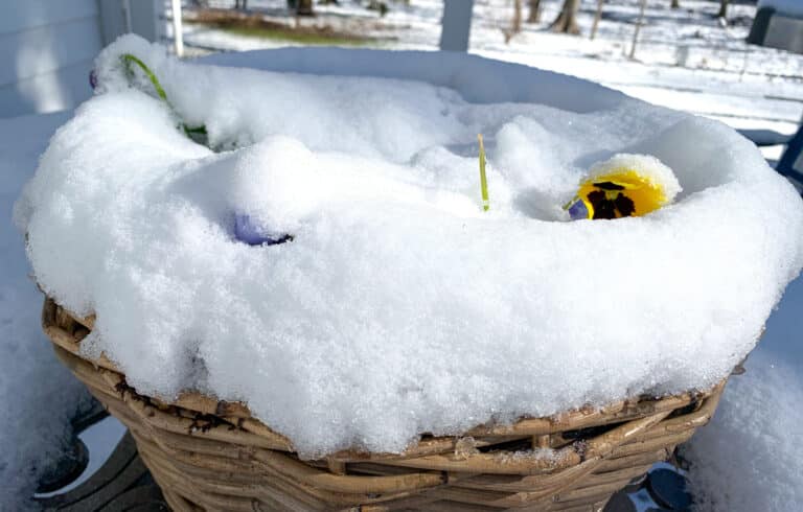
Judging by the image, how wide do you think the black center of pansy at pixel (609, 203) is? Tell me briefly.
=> Looks like 2.8 centimeters.
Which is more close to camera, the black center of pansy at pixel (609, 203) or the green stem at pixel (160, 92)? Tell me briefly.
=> The black center of pansy, I think.
